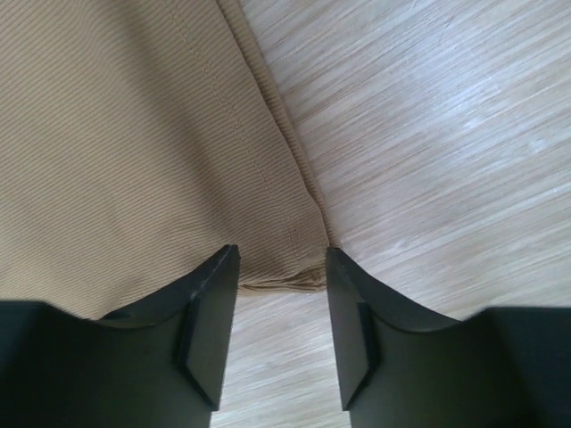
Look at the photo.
### How much distance separates the camera from pixel (178, 35)?
1. 125 millimetres
2. 303 millimetres
3. 195 millimetres
4. 80 millimetres
1

### Measure how far pixel (140, 123) and pixel (50, 79) are from each other.
1. 72 millimetres
2. 39 millimetres
2

### Say which is nearer to the lens: pixel (115, 315) or pixel (50, 79).
1. pixel (115, 315)
2. pixel (50, 79)
1

### What depth does the camera see pixel (373, 212) at?
1. 278 millimetres
2. 153 millimetres
2

### What's the range from the camera to pixel (419, 134)?
1. 70 millimetres
2. 135 millimetres
3. 261 millimetres
2

